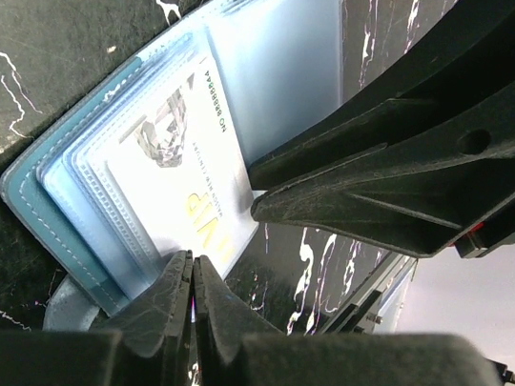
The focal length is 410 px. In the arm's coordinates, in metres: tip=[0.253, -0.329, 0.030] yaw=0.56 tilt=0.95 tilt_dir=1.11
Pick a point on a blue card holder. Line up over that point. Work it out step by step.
Blue card holder: at (265, 28)
Spot straight below the gripper: (155, 245)
Error right in the picture ≈ 0.046 m
Error up in the picture ≈ 0.076 m
Picture right, in the arm's axes = (cos(yaw), sin(yaw)) = (cos(0.56), sin(0.56)) = (0.847, 0.531)
Picture up, in the arm's axes = (-sin(yaw), cos(yaw)) = (-0.531, 0.847)
Move = error right × picture right + error up × picture up = 0.046 × (0.847, 0.531) + 0.076 × (-0.531, 0.847) = (-0.001, 0.089) m
Target = tip + move = (0.253, -0.329) + (-0.001, 0.089) = (0.252, -0.240) m
Distance to move = √((-0.001)² + 0.089²) = 0.089 m
Lined up to begin with (within 0.02 m)? 0.089 ≥ 0.02, so no
